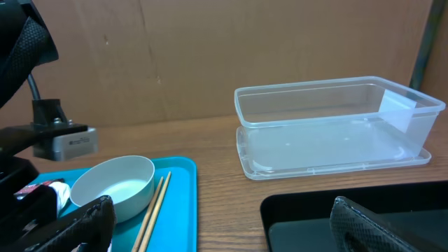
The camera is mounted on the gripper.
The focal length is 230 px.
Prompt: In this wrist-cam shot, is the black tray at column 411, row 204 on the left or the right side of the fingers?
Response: Right.

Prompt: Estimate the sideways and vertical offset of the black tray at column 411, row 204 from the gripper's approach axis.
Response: Right by 9.8 inches and down by 5.8 inches.

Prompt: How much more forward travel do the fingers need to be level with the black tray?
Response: 6.2 inches.

